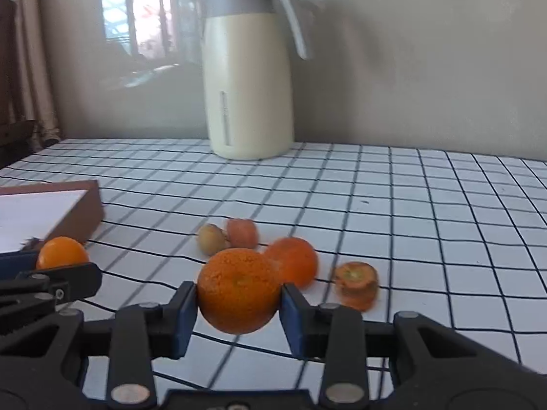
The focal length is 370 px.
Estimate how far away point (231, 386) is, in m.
0.194
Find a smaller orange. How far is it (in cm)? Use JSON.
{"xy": [58, 252], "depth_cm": 17.9}
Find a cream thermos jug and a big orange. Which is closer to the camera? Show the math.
Cream thermos jug: pixel (246, 56), depth ≈ 48.5 cm
Big orange: pixel (238, 287), depth ≈ 13.3 cm
Depths: 13.3 < 48.5
Closer to the camera: big orange
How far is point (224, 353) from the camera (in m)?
0.219
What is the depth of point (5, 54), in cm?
70.7
